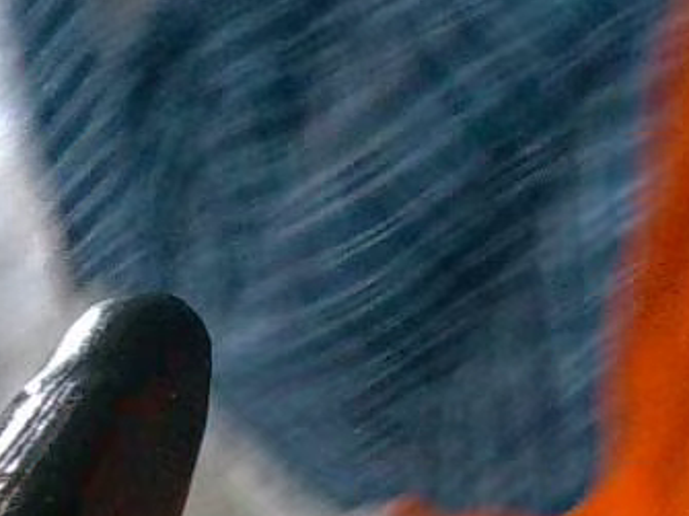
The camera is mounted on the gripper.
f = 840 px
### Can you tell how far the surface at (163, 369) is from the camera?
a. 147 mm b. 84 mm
b.

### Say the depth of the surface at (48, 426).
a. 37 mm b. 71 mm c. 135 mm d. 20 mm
b.

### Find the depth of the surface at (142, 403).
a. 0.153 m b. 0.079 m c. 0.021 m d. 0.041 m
b.

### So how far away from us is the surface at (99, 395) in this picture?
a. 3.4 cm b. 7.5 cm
b.

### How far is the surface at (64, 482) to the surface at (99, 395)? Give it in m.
0.010 m

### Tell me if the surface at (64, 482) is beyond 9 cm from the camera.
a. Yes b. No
b.

